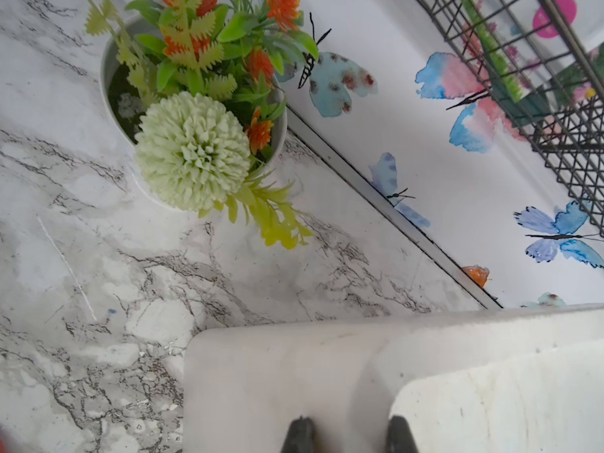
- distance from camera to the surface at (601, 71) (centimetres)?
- Roughly 14.2 cm.
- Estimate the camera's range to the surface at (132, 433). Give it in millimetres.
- Roughly 284 mm.
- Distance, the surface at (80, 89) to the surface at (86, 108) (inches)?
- Roughly 0.7 in.
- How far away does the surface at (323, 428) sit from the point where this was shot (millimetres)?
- Roughly 81 mm.
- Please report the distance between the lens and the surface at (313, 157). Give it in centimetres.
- Roughly 42.3 cm.
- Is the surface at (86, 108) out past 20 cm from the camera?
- Yes.
